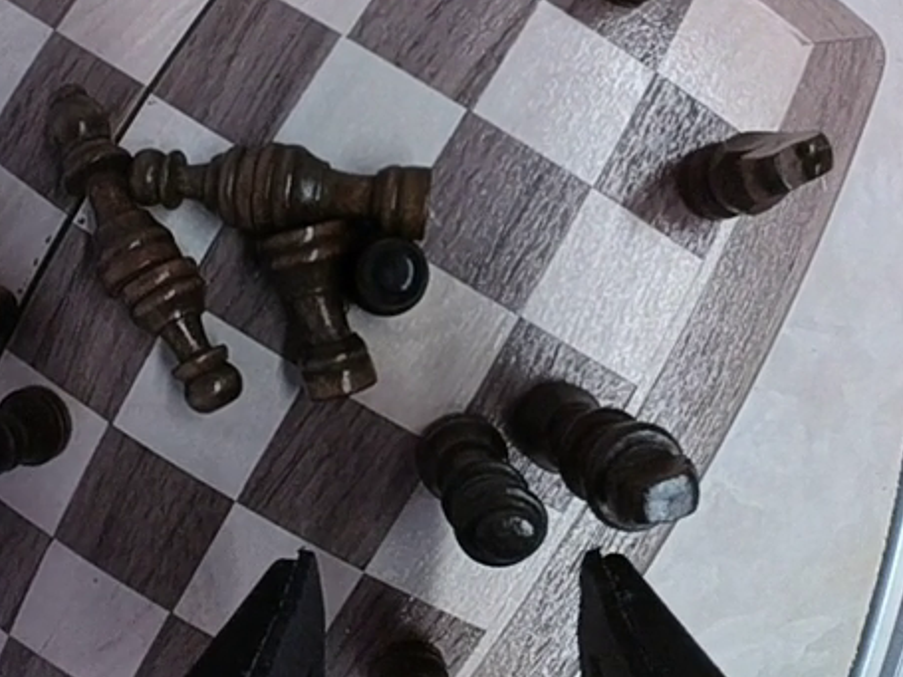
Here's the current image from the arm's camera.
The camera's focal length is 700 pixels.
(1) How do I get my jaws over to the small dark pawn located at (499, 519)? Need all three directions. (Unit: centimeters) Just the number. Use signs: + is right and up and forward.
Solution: 0.7, 1.2, 0.3
